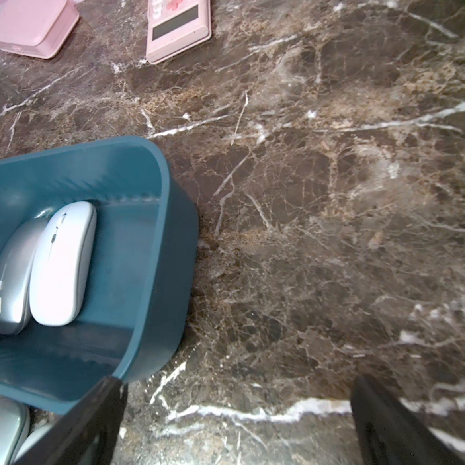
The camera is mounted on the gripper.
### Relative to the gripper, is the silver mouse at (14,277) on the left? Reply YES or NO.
YES.

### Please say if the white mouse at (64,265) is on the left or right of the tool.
left

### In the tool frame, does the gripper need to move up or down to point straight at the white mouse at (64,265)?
Down.

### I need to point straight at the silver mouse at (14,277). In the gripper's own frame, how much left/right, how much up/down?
Left: 8.3 in / down: 2.2 in.

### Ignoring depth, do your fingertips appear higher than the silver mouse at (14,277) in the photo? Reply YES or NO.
NO.

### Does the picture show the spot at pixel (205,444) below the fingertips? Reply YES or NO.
YES.

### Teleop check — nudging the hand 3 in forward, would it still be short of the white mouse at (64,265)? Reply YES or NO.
YES.

